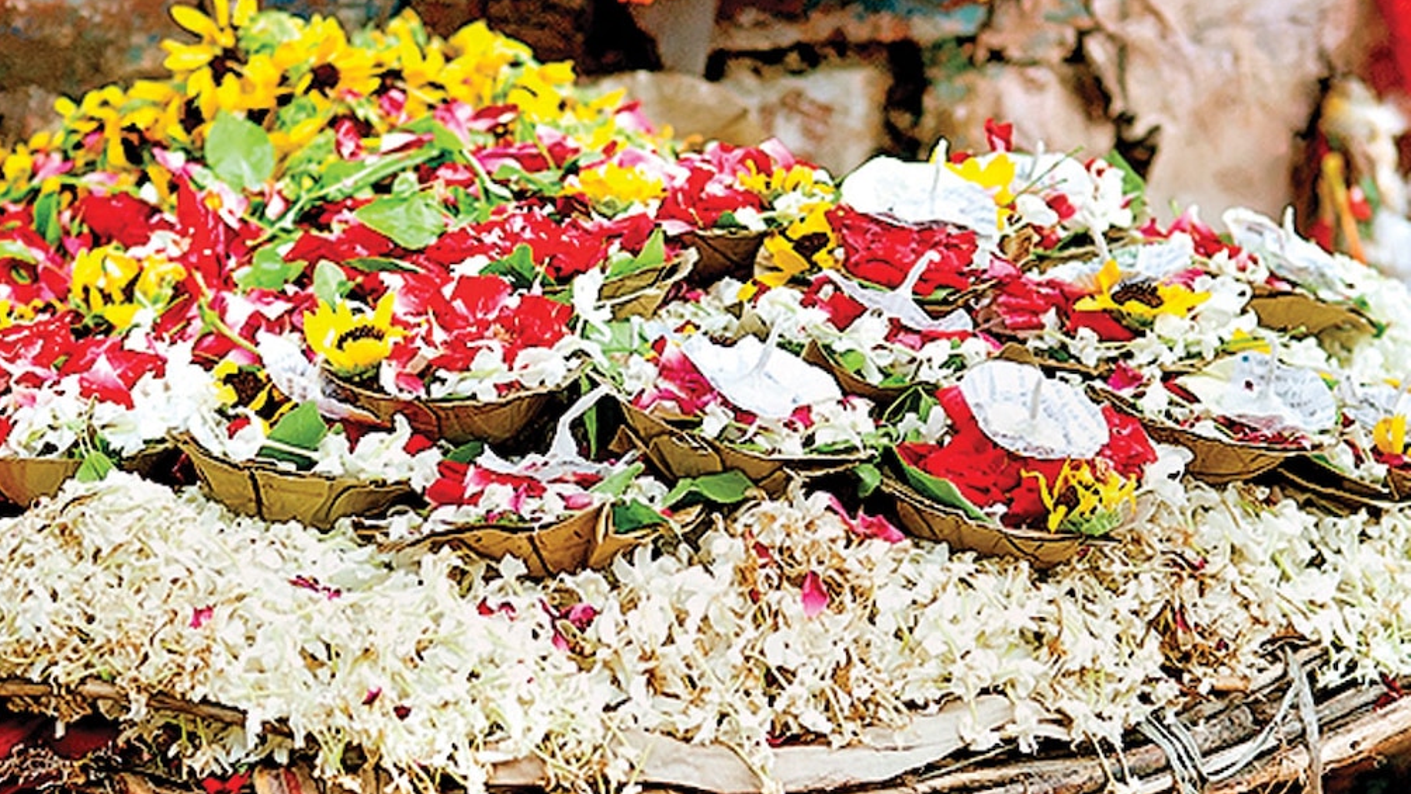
Q1. Along the viewing direction, how far away is the flower basket located at <543, 541>?
A1. Depth: 1.29 m.

Q2. what length is the flower basket located at <543, 541>
A2. That's around 0.15 m.

